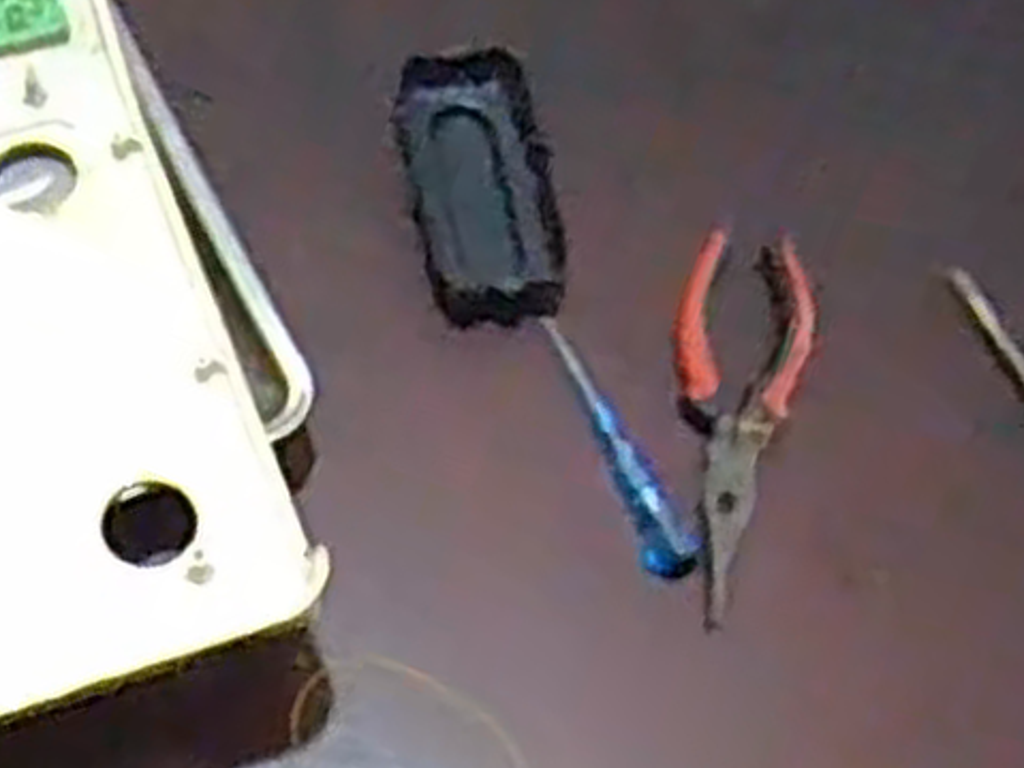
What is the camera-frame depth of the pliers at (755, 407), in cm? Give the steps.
Edge pixels: (796, 251), (704, 624)
Actual size across the view ≈ 14.2 cm
Size in the image = √((796 − 704)² + (624 − 251)²) = 384 px
Focal length ≈ 1710 px
Distance from the camera = focal length × actual size ÷ size in the image = 1710 × 14.2 ÷ 384 = 63.2 cm
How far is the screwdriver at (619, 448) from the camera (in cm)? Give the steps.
Edge pixels: (541, 320), (694, 569)
Actual size across the view ≈ 10.8 cm
Size in the image = √((694 − 541)² + (569 − 320)²) = 292 px
Distance from the camera = focal length × actual size ÷ size in the image = 1710 × 10.8 ÷ 292 = 63.2 cm
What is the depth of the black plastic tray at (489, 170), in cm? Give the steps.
Edge pixels: (450, 52), (513, 325)
Actual size across the view ≈ 11.0 cm
Size in the image = √((513 − 450)² + (325 − 52)²) = 280 px
Distance from the camera = focal length × actual size ÷ size in the image = 1710 × 11.0 ÷ 280 = 67.2 cm
